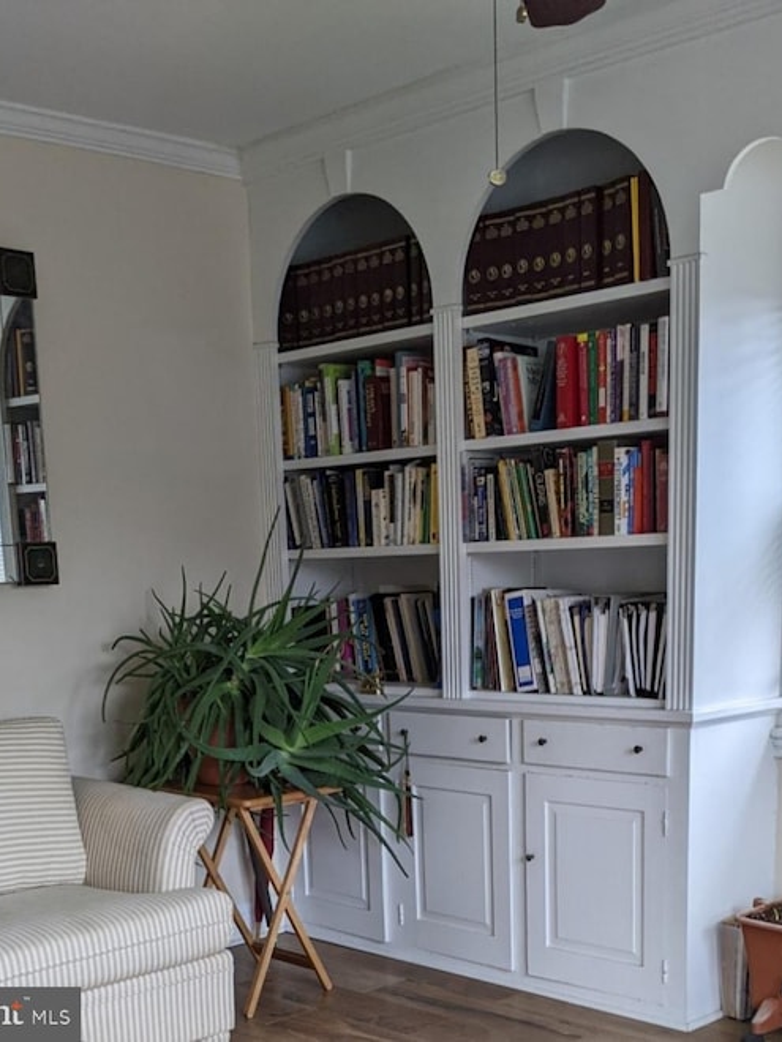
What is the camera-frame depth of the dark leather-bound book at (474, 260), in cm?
332.4
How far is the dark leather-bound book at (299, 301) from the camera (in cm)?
386.9
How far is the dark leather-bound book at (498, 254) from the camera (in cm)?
327.7
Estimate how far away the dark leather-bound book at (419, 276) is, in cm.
352.9
